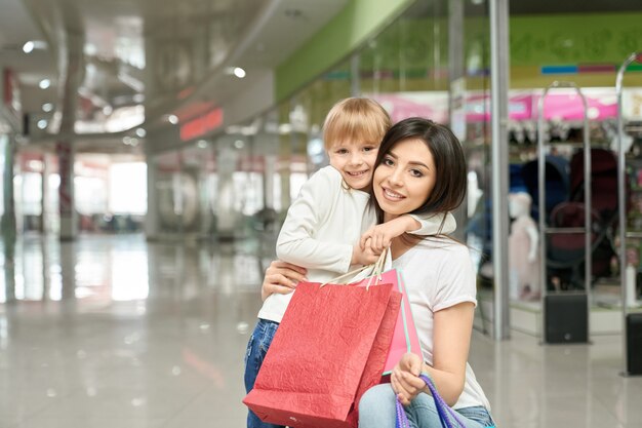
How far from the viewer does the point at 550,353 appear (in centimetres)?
534

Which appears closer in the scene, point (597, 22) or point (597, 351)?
point (597, 351)

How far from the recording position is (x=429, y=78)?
785 centimetres

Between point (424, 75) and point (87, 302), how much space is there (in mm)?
4133

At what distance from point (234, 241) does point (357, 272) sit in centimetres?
2320

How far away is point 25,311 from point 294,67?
23.1 feet

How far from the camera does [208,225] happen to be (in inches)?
1078

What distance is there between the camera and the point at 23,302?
852cm

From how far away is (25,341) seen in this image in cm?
593

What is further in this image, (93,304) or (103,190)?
(103,190)

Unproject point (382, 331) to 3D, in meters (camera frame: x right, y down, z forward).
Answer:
(0.11, 0.22, 1.53)

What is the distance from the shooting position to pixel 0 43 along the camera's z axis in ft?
47.7

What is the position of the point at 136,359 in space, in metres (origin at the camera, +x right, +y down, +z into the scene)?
(-1.15, 0.91, 5.11)

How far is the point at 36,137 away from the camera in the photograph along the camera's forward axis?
102 ft

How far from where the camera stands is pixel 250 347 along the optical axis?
1971 millimetres

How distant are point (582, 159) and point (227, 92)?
13036mm

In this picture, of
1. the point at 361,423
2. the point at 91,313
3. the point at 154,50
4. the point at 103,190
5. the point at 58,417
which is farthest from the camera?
the point at 103,190

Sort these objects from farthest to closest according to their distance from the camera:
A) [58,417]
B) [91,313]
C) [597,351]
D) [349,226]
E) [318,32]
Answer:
[318,32] → [91,313] → [597,351] → [58,417] → [349,226]

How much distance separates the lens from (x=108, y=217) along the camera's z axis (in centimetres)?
4022

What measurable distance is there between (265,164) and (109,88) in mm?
5110

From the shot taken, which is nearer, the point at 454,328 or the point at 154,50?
the point at 454,328

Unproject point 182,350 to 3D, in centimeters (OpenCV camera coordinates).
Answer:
(-93, 91, 546)

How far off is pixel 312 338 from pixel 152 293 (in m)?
8.08
